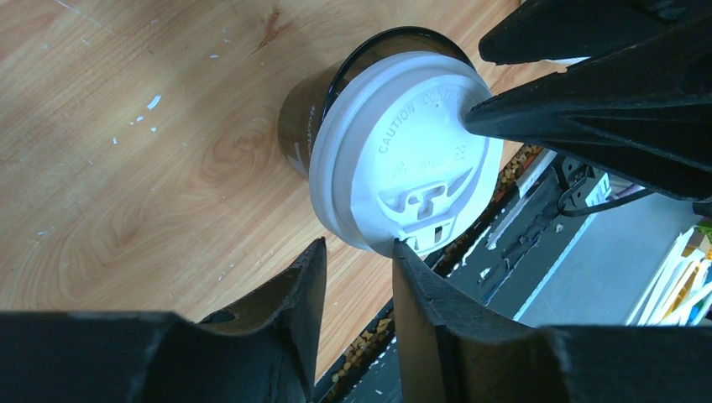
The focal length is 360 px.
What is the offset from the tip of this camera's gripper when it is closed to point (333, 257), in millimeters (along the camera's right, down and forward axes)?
(-19, 19, 107)

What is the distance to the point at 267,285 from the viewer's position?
0.097 m

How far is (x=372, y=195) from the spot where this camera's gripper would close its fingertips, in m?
0.028

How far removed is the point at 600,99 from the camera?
0.092m

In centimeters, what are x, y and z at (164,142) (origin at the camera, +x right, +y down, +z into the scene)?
(-10.3, -3.2, 18.7)

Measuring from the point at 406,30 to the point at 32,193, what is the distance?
0.182m

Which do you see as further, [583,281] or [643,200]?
[643,200]

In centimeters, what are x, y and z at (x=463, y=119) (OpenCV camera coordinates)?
(3.9, -3.3, 14.0)

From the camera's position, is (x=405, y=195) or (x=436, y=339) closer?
(x=436, y=339)

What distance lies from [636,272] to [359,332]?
0.467 meters

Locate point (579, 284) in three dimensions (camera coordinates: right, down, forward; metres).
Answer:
(0.268, 0.098, 0.445)

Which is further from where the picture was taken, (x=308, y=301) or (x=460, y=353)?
(x=308, y=301)

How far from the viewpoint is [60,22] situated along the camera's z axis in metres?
0.156

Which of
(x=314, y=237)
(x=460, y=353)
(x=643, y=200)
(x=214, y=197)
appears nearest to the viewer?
(x=460, y=353)

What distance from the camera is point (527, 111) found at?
0.372 ft

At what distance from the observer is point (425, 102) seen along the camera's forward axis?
5.05 inches

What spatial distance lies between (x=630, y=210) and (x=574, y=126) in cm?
45.8

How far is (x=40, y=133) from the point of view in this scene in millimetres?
162

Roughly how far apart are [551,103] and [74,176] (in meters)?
0.204

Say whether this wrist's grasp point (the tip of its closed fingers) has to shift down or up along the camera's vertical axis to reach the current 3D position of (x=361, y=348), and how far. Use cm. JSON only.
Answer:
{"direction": "down", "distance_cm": 10.7}

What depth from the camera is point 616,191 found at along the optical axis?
430 mm

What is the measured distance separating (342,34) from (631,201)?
1.316 ft

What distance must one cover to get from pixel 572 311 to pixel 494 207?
21.6 centimetres

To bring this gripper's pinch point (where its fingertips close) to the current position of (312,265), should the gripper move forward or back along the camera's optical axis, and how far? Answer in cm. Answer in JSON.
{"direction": "back", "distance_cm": 3.3}

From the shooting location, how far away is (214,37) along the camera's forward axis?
187 millimetres

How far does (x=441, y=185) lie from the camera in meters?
0.149

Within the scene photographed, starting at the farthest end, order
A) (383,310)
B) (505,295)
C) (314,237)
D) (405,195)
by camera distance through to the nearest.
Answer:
1. (505,295)
2. (383,310)
3. (314,237)
4. (405,195)
